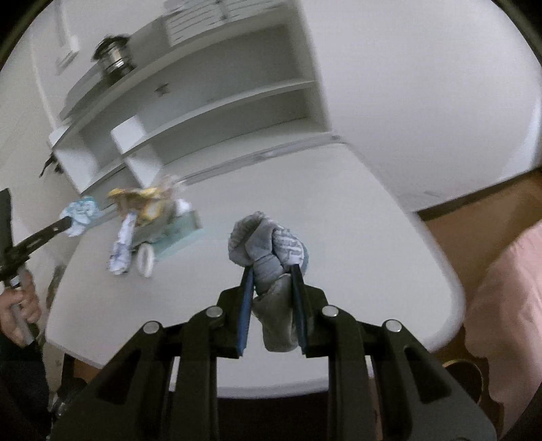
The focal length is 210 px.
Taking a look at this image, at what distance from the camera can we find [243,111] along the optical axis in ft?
1.67

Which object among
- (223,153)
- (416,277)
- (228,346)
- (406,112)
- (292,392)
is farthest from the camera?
(406,112)

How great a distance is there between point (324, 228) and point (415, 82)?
0.72 meters

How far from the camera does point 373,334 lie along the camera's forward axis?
7.0cm

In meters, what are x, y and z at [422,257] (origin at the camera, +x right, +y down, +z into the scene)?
(0.155, 0.035, 0.171)

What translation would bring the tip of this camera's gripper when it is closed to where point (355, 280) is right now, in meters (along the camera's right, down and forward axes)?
(0.078, 0.017, 0.052)

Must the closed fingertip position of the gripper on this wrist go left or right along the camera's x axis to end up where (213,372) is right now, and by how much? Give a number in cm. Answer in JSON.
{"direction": "left", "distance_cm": 2.0}

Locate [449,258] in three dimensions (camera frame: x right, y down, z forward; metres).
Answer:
(0.859, 0.169, 0.725)

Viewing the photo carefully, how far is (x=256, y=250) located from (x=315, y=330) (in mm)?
61

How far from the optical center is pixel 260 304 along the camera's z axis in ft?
0.36

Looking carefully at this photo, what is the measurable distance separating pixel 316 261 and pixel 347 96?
1.930 ft

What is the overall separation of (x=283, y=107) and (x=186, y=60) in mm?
304

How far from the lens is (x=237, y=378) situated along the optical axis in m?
0.14

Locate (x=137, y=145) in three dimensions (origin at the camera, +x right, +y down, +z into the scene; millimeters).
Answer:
(-324, -188, 397)

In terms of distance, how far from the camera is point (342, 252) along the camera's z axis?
0.21 metres

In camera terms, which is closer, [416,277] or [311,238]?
[416,277]

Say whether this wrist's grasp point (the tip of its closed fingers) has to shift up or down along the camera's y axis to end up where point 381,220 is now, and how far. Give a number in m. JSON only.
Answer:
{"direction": "up", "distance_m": 0.040}

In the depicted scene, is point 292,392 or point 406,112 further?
point 406,112

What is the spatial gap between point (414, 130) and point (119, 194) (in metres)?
0.94

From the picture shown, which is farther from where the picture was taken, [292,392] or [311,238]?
[311,238]

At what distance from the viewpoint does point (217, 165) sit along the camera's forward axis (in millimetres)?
445

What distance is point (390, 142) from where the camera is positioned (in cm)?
66.0

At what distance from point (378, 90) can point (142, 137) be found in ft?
2.46

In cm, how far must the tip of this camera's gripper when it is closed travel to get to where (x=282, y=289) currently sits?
2.2

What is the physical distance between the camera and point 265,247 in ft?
0.39

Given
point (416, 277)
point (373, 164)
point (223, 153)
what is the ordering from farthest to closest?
point (373, 164)
point (223, 153)
point (416, 277)

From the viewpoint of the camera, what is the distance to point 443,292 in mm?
138
